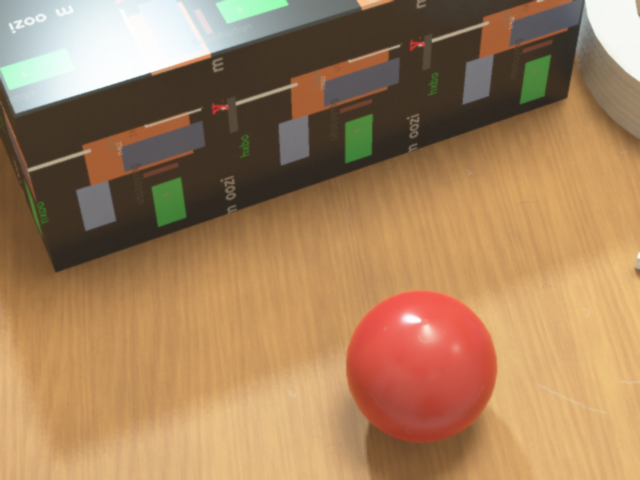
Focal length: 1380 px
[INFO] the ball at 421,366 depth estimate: 36.9 centimeters
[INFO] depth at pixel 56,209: 41.8 centimeters
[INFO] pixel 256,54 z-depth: 40.5 centimeters
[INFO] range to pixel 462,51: 44.3 centimeters
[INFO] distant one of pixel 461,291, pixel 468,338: pixel 461,291
